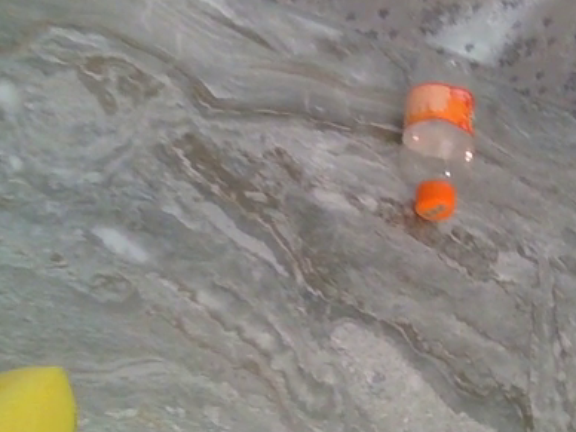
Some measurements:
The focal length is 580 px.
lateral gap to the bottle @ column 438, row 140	right 0.065 meters
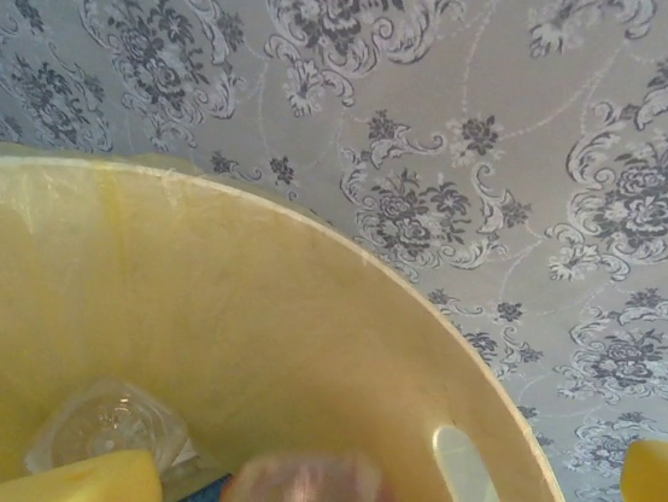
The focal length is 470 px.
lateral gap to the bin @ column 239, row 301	left 0.062 meters
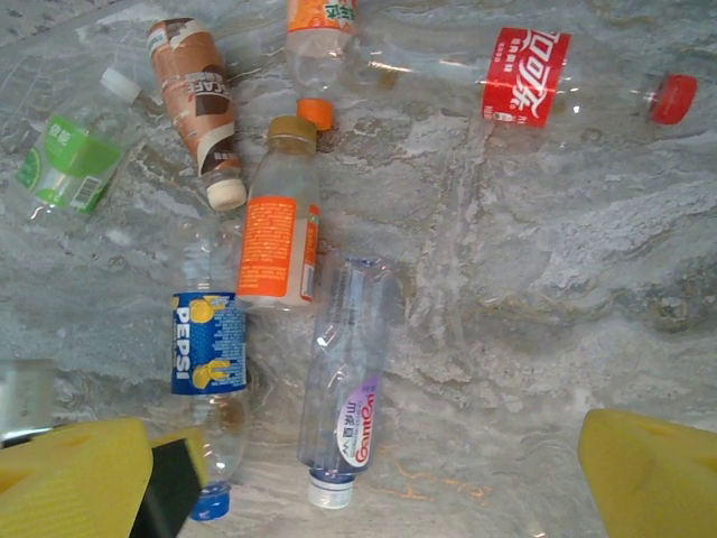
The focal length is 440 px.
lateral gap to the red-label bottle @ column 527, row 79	right 0.109 meters
